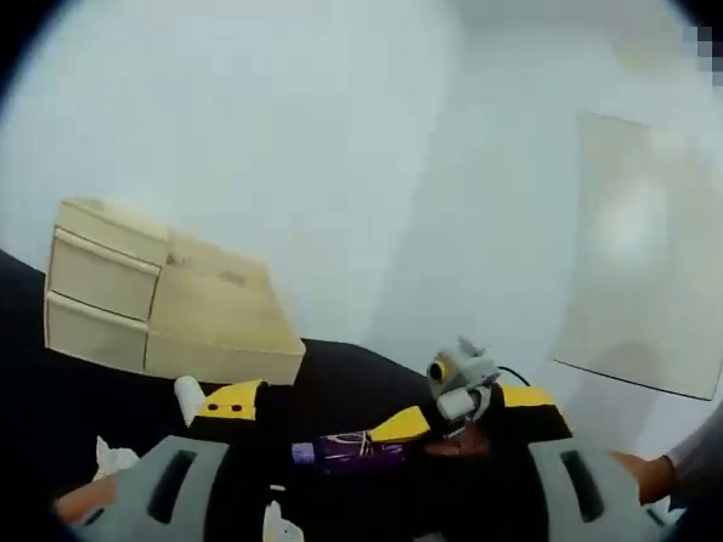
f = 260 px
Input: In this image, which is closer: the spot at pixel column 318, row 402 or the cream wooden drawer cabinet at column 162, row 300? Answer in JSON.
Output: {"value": "cream wooden drawer cabinet at column 162, row 300"}
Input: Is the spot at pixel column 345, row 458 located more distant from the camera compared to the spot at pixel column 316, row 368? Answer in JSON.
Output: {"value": false}
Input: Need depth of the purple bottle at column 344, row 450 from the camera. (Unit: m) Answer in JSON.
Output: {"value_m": 0.171}
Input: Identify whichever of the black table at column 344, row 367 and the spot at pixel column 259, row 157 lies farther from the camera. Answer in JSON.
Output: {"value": "black table at column 344, row 367"}
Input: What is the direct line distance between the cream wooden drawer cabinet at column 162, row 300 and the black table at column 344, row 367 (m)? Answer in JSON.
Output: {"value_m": 0.375}
